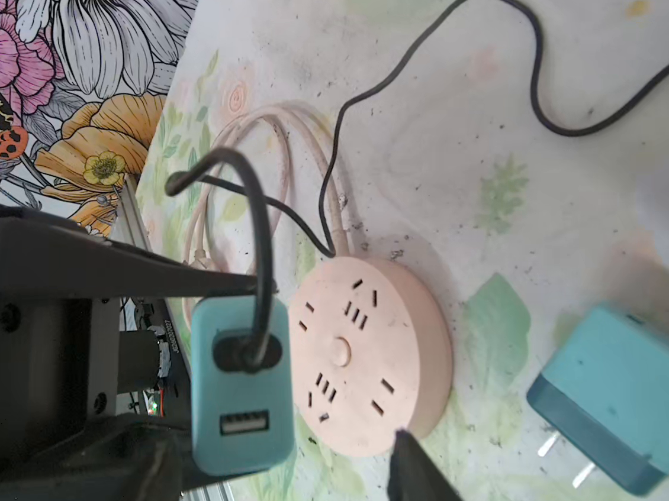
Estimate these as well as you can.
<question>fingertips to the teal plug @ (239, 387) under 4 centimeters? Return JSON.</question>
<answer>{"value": true}</answer>
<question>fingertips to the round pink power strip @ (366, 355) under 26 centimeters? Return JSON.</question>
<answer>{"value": true}</answer>
